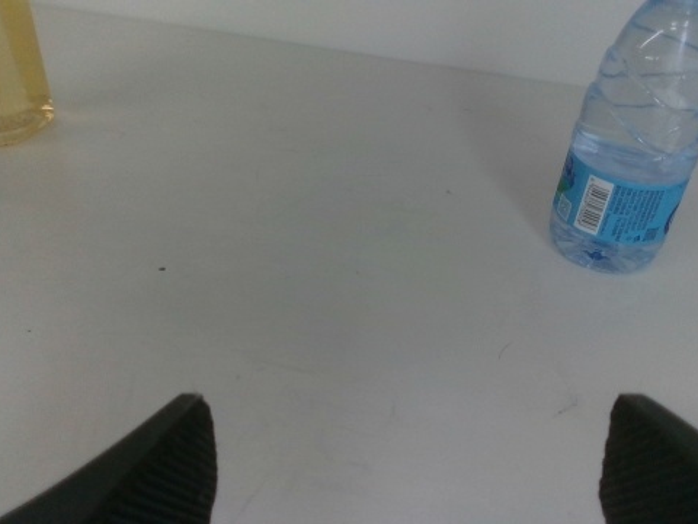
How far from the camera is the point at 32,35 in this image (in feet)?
1.422

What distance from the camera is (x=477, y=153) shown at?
473mm

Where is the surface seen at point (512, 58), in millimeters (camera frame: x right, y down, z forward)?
(146, -181, 583)

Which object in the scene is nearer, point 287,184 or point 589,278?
point 589,278

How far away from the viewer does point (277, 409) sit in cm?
28.5

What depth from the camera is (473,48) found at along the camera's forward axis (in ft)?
1.922

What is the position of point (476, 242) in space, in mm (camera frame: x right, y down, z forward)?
(76, -12, 389)

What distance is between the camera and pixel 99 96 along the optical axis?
1.646ft

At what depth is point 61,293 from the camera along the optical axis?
0.334 metres

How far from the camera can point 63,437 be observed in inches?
10.61

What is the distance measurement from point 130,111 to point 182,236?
160 mm

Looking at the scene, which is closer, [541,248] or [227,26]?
[541,248]

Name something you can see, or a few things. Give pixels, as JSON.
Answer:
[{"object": "water bottle", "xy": [634, 146]}]

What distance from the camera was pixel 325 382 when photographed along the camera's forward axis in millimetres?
298

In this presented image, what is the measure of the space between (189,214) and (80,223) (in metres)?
0.059

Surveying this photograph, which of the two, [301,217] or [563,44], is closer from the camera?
[301,217]

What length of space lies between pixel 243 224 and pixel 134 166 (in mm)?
95

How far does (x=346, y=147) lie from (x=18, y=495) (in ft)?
0.985
